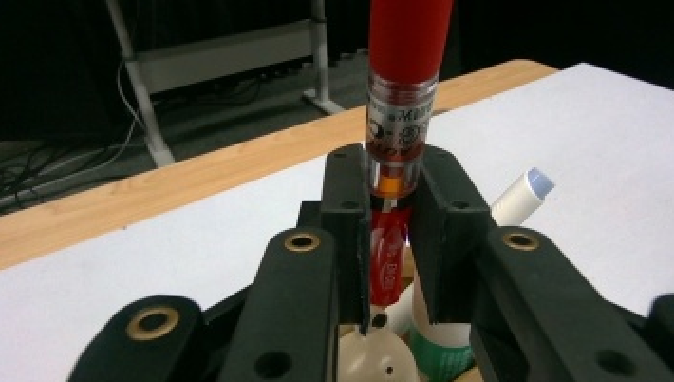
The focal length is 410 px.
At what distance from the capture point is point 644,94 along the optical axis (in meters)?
0.470

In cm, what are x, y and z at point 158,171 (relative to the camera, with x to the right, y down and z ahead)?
(-17.0, -1.8, 40.4)

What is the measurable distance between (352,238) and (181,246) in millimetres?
246

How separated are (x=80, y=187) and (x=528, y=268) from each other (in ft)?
5.603

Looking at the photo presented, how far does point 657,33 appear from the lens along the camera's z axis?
81.8 cm

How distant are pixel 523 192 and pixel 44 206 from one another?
0.388m

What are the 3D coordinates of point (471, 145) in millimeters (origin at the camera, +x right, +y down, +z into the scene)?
(130, -44, 391)

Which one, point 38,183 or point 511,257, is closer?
point 511,257

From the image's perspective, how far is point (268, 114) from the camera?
1.878 m

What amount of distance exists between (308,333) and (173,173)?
1.241 feet

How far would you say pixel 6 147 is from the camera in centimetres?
170.8

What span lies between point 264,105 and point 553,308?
1.992 meters

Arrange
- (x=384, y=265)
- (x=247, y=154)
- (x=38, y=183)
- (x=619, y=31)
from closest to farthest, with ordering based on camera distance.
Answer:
(x=384, y=265)
(x=247, y=154)
(x=619, y=31)
(x=38, y=183)

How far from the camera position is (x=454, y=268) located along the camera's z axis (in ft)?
0.253

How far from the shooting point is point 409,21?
2.50 inches

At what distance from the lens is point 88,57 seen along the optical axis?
1.464m

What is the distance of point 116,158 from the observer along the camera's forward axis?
164.4 centimetres

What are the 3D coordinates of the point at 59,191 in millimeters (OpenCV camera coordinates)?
(-960, 1, 1476)

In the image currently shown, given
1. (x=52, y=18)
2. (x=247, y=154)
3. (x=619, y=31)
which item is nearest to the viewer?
(x=247, y=154)

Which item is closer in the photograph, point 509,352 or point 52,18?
point 509,352

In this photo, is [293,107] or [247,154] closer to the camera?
[247,154]

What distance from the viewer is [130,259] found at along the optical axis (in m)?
0.286
